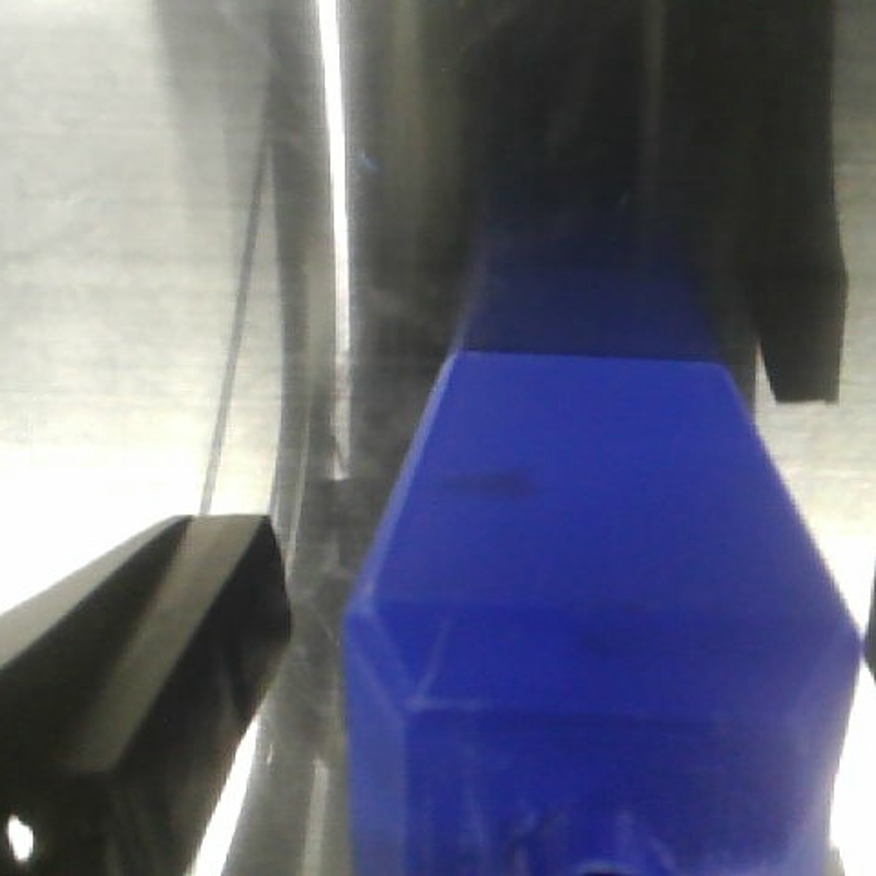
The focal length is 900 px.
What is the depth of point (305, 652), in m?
0.162
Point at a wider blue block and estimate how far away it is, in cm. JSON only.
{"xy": [603, 646], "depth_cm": 7.6}
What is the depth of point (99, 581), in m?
0.090
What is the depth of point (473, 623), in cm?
7.7
